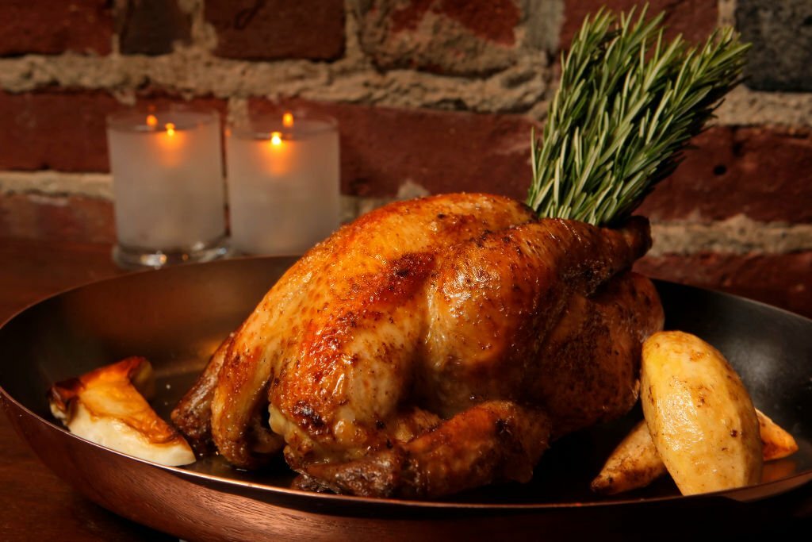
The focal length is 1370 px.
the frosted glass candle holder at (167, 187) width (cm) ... 6.8
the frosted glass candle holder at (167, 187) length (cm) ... 9.7
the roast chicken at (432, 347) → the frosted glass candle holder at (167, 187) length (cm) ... 36.3
